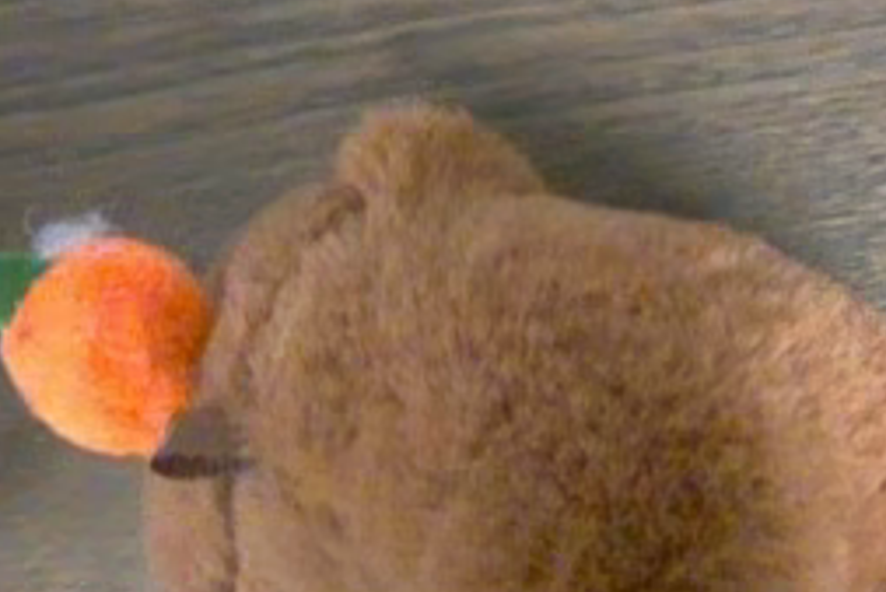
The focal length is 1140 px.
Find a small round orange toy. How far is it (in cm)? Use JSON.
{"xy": [99, 310], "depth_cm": 11.6}
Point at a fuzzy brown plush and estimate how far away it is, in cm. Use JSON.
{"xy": [621, 530], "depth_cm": 8.2}
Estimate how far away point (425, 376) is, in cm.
9.5
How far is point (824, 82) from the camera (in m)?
0.168
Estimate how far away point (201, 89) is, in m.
0.170
